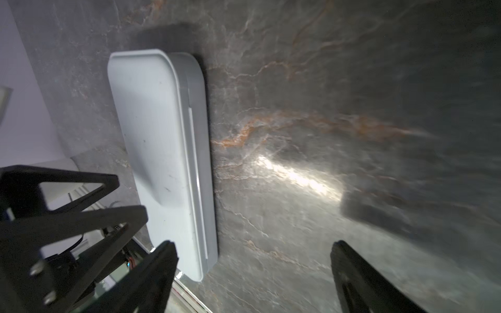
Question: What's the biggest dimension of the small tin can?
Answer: I don't see the small tin can anywhere in the frame.

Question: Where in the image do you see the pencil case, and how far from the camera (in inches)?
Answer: [162, 136], 5.0 inches

